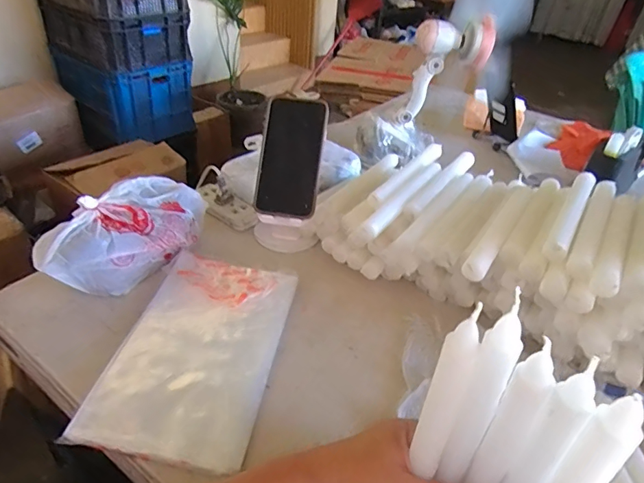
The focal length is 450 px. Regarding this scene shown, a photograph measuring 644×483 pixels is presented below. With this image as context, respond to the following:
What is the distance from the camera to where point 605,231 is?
45.2 centimetres

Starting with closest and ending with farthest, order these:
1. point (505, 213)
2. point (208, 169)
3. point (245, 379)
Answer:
point (245, 379) < point (505, 213) < point (208, 169)

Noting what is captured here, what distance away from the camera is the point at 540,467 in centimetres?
26.6

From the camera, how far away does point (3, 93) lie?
59.67 inches

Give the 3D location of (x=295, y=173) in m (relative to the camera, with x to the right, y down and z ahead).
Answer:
(-0.035, -0.089, 0.597)

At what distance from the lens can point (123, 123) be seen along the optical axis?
176.9cm

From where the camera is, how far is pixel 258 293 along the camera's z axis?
0.547 meters

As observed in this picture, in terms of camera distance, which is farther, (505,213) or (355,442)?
(505,213)

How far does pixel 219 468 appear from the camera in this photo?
15.21 inches

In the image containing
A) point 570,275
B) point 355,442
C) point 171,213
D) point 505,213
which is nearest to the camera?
point 355,442

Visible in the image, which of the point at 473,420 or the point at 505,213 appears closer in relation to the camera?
the point at 473,420

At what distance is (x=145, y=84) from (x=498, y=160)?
54.11 inches

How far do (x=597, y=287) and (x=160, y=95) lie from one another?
1.779 metres

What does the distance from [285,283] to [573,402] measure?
1.215 ft

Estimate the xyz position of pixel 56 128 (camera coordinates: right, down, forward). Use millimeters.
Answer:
(-1010, -430, 1741)

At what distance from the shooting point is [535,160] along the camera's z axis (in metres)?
0.888

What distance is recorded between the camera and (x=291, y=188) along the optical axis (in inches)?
23.47

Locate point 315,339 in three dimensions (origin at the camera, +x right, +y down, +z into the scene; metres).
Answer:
(-0.008, 0.109, 0.506)

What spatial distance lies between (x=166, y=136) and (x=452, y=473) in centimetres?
188.5

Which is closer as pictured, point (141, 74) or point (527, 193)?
point (527, 193)

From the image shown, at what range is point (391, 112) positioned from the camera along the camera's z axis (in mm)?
870

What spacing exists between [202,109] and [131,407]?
1912 millimetres

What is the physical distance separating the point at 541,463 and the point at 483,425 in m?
0.036
